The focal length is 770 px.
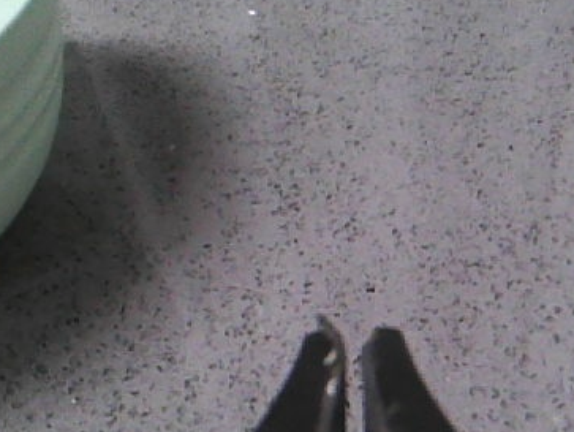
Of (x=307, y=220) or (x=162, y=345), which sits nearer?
(x=162, y=345)

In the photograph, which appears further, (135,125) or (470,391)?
(135,125)

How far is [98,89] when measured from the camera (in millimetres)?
341

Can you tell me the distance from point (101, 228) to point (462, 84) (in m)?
0.15

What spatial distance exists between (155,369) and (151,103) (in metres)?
0.13

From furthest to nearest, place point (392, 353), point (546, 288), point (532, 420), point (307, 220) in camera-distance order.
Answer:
point (307, 220) > point (546, 288) > point (532, 420) > point (392, 353)

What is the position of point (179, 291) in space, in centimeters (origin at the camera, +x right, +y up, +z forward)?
(-3.4, -2.4, 25.5)

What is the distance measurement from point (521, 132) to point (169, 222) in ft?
0.45

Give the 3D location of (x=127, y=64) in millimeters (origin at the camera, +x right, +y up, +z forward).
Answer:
(-72, 69, 352)

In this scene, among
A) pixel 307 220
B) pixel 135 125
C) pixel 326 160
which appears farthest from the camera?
pixel 135 125

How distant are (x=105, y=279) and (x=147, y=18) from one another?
0.17 m

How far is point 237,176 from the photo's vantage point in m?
0.29

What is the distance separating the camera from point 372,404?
91 millimetres

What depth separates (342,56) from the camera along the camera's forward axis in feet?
1.11

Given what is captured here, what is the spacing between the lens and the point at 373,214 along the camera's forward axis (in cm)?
26.9

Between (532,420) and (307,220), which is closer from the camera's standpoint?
(532,420)

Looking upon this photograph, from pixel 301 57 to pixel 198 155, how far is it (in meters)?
0.07

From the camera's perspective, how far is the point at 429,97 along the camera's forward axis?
0.31 m

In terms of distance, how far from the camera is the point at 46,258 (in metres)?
0.27

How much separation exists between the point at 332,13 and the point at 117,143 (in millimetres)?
124

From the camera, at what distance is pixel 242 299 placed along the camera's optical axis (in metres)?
0.25

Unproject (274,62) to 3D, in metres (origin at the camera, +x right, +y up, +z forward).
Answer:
(-0.006, 0.068, 0.343)

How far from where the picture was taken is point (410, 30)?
1.144ft
